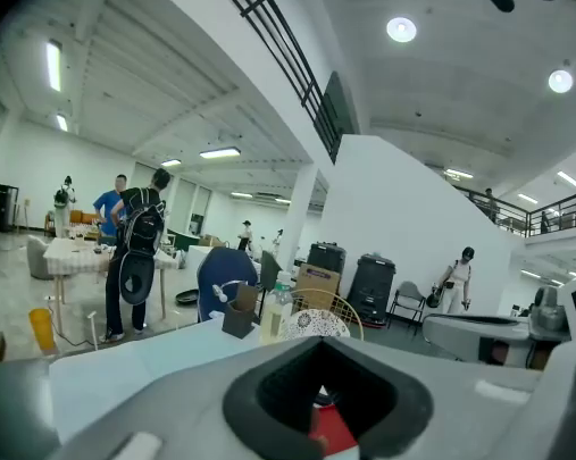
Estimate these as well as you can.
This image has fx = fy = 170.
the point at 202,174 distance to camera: 5.04 m
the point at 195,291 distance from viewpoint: 2.60 m
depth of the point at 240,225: 5.43 m
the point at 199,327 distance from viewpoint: 0.48 m
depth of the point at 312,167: 2.84 m
